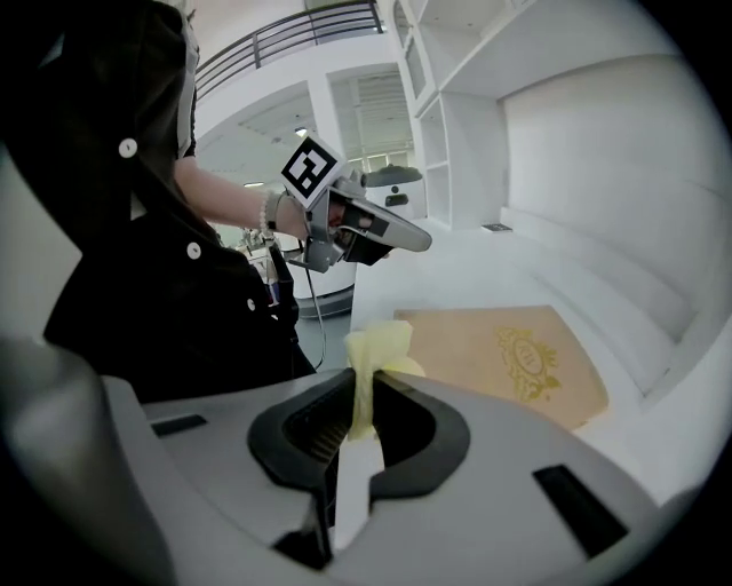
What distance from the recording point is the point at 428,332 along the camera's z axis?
0.186 meters

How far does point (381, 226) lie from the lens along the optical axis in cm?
17.8

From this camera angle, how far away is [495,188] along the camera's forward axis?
1.682 ft

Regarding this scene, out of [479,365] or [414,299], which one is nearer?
[479,365]

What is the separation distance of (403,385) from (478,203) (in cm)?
72.5

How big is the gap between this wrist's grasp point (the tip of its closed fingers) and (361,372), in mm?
9

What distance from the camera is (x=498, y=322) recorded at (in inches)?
6.64

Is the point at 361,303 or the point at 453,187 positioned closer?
the point at 361,303

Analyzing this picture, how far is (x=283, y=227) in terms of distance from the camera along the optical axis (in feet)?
0.658

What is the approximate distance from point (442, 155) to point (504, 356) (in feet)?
2.862

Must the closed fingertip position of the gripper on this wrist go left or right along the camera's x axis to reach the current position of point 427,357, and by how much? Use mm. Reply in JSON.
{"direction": "right", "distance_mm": 69}

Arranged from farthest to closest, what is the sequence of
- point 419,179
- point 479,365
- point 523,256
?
1. point 419,179
2. point 523,256
3. point 479,365

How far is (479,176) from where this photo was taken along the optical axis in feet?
1.629

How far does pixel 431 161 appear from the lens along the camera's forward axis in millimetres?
672

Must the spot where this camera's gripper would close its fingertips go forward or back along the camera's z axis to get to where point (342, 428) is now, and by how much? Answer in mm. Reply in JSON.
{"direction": "back", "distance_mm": 21}

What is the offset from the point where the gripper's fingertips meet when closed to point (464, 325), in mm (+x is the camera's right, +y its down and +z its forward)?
(122, -10, 74)

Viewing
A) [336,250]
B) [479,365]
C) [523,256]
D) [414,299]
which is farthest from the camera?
[523,256]

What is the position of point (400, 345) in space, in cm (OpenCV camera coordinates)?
(2.3, 3.6, 10.6)

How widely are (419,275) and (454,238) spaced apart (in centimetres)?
28.2

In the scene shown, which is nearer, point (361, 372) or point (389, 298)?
point (361, 372)

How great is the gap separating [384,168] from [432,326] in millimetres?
1284

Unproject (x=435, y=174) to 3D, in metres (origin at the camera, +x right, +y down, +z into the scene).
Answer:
(0.331, -0.536, 0.694)

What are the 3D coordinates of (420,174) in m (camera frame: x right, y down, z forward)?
(0.408, -0.840, 1.107)

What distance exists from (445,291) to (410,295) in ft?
0.224

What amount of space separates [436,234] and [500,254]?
268 mm

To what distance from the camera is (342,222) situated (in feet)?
0.620

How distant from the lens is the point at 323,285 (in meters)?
1.400
